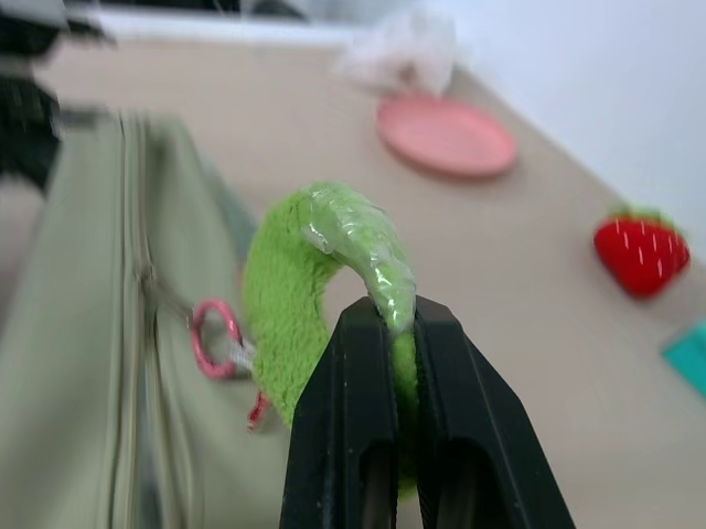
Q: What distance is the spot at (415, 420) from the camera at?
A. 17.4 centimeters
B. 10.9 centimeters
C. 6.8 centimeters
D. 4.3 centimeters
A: C.
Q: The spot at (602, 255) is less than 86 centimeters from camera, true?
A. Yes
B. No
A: A.
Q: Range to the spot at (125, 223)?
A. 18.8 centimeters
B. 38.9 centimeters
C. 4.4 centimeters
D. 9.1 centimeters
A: A.
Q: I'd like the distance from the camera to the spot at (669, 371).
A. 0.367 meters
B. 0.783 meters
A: A.
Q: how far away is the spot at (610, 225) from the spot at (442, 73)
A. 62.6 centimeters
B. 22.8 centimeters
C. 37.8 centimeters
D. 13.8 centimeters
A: C.
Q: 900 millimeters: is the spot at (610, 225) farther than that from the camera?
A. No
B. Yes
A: A.
